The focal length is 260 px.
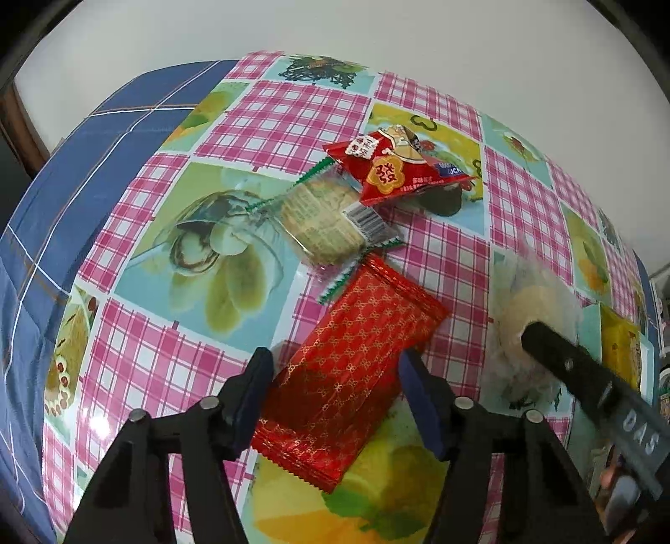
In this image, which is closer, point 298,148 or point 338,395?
point 338,395

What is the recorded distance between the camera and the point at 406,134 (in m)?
0.123

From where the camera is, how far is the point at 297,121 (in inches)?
7.24

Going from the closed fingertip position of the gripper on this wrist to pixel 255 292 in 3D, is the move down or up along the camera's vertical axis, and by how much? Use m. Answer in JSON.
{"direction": "up", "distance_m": 0.032}

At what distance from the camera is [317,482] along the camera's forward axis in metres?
0.097

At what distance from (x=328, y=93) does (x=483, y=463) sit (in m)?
0.283

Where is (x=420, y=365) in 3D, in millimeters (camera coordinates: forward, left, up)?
(98, -35, -32)

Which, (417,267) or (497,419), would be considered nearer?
(497,419)

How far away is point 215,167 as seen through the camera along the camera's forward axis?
0.534 feet

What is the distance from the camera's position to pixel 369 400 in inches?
4.40

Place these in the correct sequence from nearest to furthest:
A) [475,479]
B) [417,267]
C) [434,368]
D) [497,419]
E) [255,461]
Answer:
[475,479], [497,419], [255,461], [434,368], [417,267]

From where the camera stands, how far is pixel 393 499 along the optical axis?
10.4 centimetres

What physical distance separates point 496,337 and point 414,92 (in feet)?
0.845

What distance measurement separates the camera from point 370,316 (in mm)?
127

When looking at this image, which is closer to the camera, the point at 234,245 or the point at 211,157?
the point at 234,245

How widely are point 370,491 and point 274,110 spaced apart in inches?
11.44

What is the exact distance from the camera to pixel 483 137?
0.208m

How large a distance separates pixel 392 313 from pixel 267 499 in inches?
4.75

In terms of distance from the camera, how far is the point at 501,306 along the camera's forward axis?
15.5 centimetres

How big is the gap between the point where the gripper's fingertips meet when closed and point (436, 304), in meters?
0.063

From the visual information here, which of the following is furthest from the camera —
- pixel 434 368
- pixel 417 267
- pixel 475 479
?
pixel 417 267

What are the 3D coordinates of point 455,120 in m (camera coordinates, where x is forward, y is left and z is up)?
(0.208, -0.128, 0.177)

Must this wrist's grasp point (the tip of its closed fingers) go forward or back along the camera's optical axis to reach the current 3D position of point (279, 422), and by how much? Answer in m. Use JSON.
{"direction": "back", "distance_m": 0.025}

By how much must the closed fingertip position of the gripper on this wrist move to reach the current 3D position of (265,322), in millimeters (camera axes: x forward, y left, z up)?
(1, 36, 16)

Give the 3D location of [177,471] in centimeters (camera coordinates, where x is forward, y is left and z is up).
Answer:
(9.3, 8.5, -10.0)

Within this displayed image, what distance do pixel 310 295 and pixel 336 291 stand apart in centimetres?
1.4

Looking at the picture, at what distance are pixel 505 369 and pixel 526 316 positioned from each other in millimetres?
43
